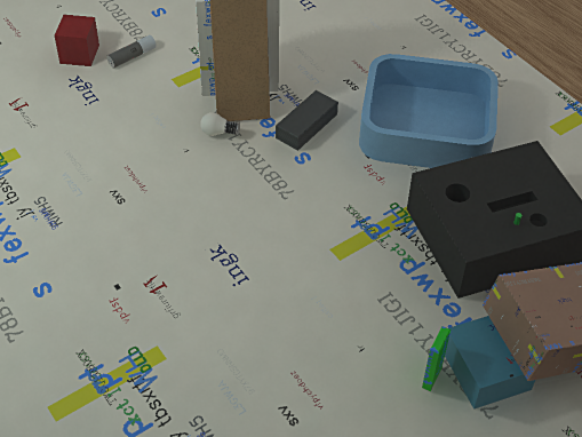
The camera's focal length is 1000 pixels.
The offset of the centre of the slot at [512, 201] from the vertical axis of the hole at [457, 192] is 4.4 cm.
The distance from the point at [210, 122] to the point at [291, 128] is 7.3 cm.
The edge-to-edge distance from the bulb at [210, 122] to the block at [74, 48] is 14.4 cm.
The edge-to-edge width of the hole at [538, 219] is 1.4 cm.
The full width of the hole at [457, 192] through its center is 2.1 cm.
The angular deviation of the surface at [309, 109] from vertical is 90 degrees.
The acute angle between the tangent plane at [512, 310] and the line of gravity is 13 degrees.
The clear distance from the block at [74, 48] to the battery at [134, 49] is 1.5 cm.
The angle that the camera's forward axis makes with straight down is 40 degrees.
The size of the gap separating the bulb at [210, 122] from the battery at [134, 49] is 11.9 cm.
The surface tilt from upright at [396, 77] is 0 degrees.
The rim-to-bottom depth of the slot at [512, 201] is 1.2 cm.
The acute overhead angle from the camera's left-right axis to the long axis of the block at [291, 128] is 52 degrees.
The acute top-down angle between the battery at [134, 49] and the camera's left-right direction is 40 degrees.
